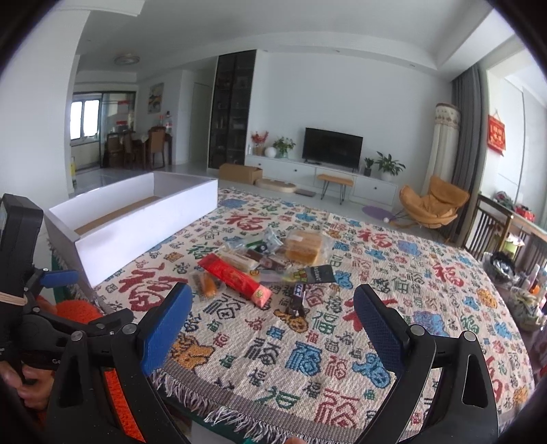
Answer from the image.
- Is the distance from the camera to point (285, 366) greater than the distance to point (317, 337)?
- Nope.
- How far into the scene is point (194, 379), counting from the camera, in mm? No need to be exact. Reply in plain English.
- It's roughly 191 mm from the lens.
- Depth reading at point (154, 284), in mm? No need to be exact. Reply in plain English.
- 332 mm from the camera.
